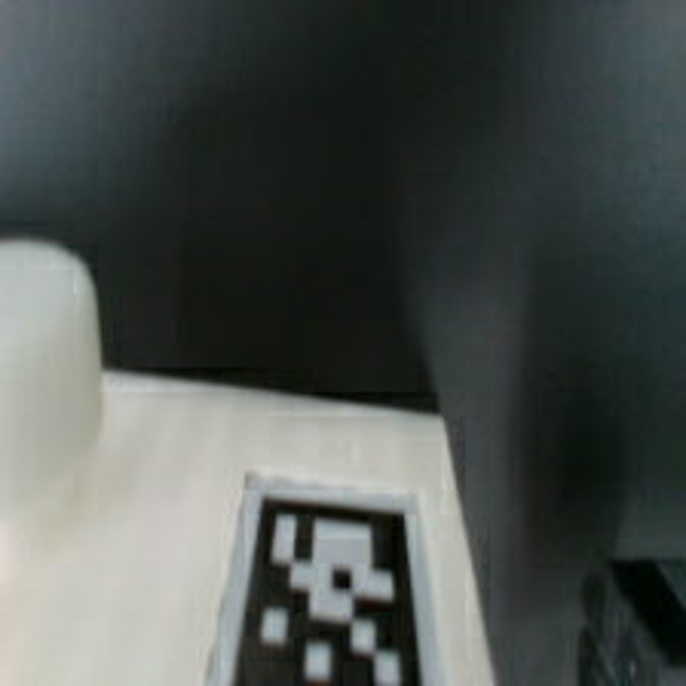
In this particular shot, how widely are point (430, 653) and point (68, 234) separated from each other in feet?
0.208

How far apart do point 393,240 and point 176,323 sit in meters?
0.036

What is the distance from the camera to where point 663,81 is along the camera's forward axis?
0.070 metres

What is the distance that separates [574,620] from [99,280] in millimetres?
90

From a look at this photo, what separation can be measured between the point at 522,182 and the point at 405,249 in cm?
1.8

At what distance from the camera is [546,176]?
0.073 meters

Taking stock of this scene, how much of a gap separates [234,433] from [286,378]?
0.011 m

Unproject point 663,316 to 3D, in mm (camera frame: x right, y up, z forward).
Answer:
(50, 2, 78)

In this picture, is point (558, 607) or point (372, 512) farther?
point (558, 607)

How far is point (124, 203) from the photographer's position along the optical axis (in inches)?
2.92

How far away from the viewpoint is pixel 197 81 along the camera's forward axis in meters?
0.070

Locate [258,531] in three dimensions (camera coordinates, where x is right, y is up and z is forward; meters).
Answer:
(-0.011, -0.014, 0.062)

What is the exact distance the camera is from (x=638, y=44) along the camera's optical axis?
6.8cm

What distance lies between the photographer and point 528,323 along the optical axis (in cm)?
7.8

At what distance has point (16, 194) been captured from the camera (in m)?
0.074

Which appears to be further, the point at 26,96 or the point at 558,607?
the point at 558,607

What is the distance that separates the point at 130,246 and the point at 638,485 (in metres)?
0.088

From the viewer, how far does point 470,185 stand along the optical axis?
0.073 metres

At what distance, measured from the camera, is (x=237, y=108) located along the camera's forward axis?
0.232 ft

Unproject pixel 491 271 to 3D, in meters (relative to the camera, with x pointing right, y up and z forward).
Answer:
(0.023, 0.006, 0.076)
